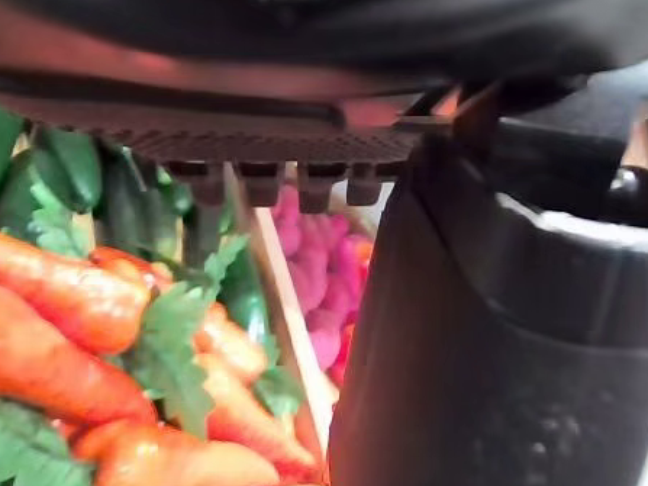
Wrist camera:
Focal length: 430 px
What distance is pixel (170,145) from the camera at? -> 7.7 cm
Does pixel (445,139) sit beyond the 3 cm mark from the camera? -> Yes
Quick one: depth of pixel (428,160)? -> 6.3 cm
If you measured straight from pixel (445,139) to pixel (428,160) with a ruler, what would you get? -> 0.4 cm
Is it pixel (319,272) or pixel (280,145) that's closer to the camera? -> Pixel (280,145)
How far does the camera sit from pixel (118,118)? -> 6.1 cm
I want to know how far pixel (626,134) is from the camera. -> 5.5 cm
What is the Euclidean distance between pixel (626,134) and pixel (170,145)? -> 6.9 cm
